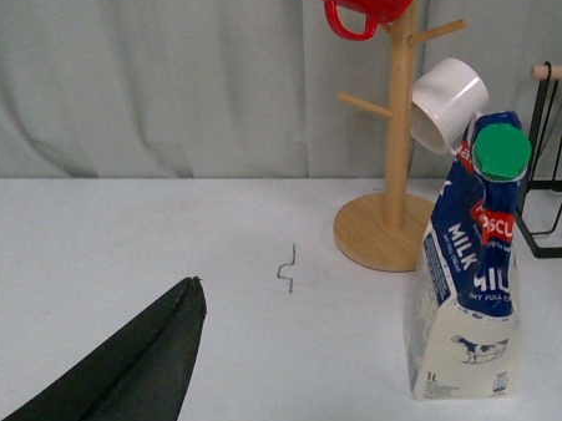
Relative to the green cap at column 504, row 148, is a rightward gripper move in the camera view a move away from or toward it? Answer: toward
From the camera's view, to sweep the green cap at column 504, row 148 away from the gripper, do you sweep to the left? Answer: no
